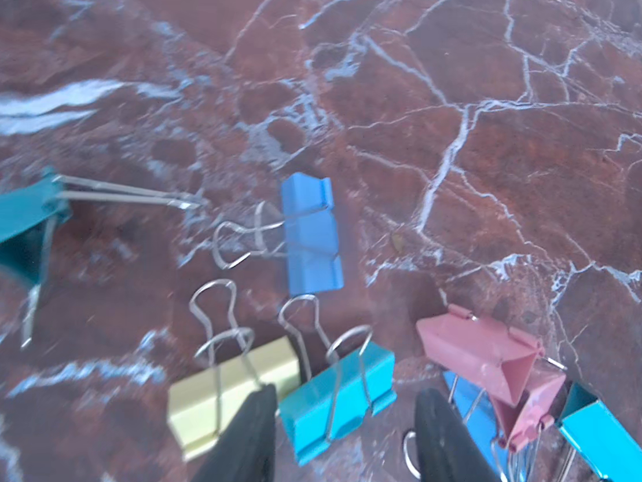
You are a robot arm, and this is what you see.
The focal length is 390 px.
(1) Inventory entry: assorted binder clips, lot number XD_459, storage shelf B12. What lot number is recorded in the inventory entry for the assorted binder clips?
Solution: The recorded lot number is XD_459.
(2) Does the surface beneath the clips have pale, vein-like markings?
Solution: Yes, it does.
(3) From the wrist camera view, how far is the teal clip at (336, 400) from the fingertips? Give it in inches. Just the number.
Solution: 2.7
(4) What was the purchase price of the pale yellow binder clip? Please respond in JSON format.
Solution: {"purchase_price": null, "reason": "The price cannot be determined from the photo."}
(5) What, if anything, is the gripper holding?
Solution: Nothing that can be seen.
